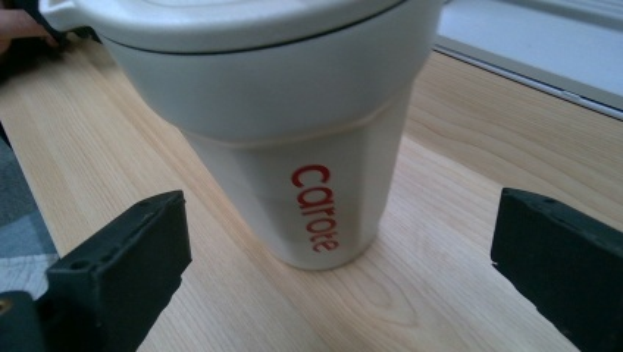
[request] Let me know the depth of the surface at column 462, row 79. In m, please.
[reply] I'd estimate 0.246 m.
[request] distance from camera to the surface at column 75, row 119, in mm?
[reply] 271 mm or so.
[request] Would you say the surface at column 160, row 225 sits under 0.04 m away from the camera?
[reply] No
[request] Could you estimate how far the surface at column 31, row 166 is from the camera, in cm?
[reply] Around 24.2 cm.
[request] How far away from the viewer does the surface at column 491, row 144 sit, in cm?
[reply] Roughly 20.7 cm.
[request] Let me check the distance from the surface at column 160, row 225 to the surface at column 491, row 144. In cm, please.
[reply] It's about 20.6 cm.
